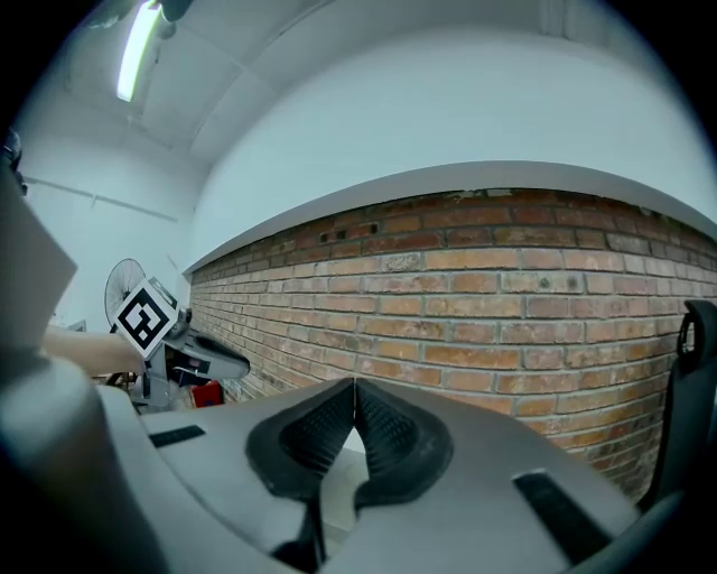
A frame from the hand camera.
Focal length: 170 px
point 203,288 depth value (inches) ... 49.6
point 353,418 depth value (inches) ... 3.9
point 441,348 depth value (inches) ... 14.3
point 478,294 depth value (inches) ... 13.4
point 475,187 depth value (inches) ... 12.5
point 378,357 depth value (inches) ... 17.1
